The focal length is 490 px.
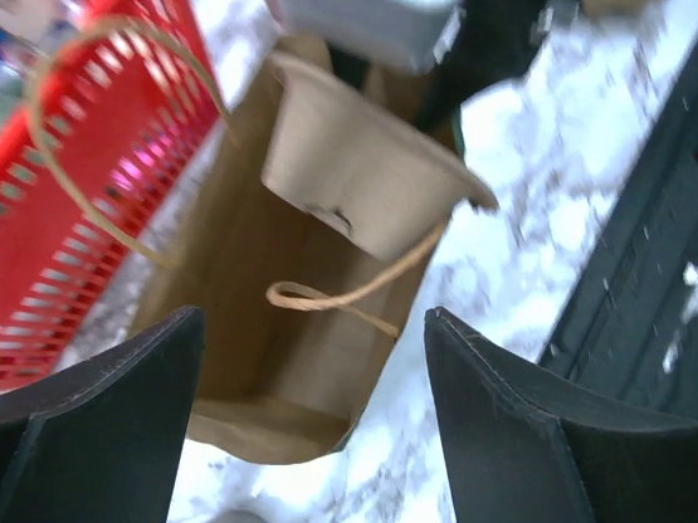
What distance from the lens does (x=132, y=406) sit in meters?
0.10

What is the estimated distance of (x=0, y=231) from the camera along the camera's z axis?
14.26 inches

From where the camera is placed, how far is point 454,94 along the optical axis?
193 millimetres

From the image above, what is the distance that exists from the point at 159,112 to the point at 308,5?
411mm

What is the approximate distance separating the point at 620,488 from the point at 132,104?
0.46 meters

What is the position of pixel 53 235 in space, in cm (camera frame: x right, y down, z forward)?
(-25.7, -2.2, 41.6)

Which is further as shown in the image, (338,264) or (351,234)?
(338,264)

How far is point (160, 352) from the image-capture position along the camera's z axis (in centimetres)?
11.0

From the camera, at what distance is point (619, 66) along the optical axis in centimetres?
55.2

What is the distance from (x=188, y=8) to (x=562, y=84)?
15.85 inches

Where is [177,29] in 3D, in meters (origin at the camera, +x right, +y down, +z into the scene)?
(-0.154, -0.208, 0.433)

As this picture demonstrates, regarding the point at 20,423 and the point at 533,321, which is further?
the point at 533,321

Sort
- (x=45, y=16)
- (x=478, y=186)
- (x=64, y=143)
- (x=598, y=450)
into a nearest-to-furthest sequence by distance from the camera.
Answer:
(x=598, y=450), (x=478, y=186), (x=64, y=143), (x=45, y=16)

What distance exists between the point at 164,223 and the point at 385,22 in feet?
1.65

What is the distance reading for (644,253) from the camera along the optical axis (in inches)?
19.32

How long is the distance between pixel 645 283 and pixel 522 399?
0.48 meters

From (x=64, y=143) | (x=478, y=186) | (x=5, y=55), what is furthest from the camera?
(x=5, y=55)

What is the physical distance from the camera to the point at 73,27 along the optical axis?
521 mm

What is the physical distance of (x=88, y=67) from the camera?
0.36 metres

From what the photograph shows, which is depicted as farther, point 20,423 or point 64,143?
point 64,143

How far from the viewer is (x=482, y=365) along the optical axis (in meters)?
0.10

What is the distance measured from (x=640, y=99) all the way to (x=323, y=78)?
1.668 ft

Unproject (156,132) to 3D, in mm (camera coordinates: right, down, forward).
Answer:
(-191, -128, 480)
